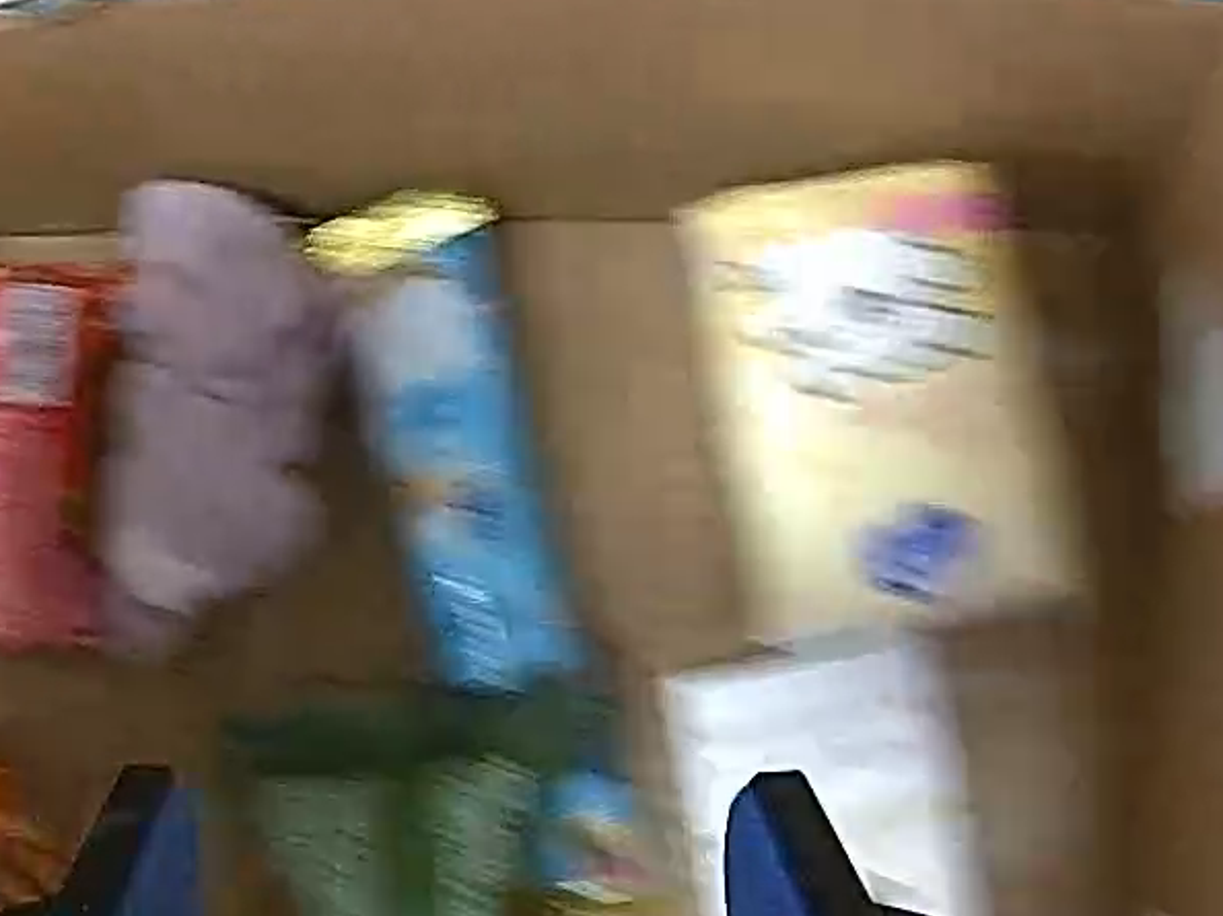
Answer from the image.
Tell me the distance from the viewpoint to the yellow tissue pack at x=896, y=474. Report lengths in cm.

It's about 23.3 centimetres away.

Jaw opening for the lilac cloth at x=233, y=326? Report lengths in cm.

Best guess: 4.6 centimetres.

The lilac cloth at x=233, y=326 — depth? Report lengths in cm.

Around 27.8 centimetres.

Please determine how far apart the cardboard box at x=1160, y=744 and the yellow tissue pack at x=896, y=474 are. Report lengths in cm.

Looks like 9.2 centimetres.

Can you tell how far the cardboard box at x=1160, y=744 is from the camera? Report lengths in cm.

Roughly 24.3 centimetres from the viewpoint.

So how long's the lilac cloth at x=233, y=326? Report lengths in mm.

Somewhere around 96 millimetres.

